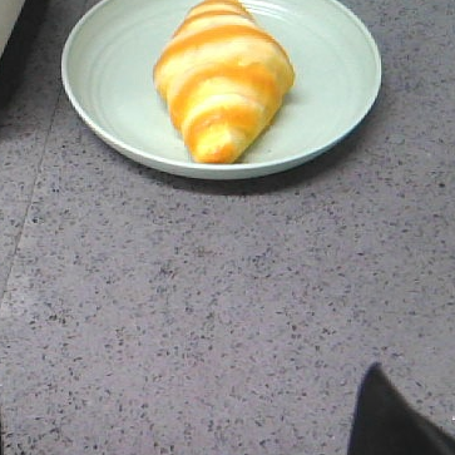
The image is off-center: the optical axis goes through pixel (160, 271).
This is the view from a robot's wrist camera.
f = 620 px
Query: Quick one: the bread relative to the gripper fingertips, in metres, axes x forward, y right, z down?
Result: (0.231, 0.033, -0.142)
